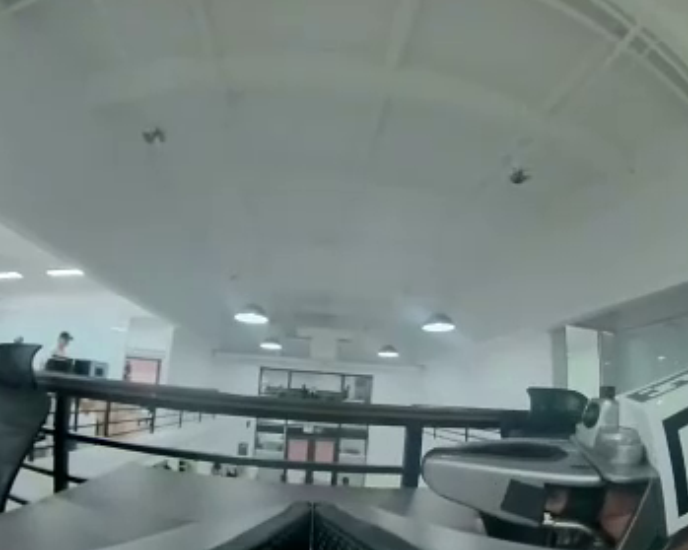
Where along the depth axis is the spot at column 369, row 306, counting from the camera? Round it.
240 in
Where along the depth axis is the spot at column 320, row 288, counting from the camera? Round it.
222 in
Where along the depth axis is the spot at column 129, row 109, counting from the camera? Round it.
101 in
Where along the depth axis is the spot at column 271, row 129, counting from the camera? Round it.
120 in
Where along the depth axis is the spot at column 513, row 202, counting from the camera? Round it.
142 in
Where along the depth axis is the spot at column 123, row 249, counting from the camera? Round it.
127 in
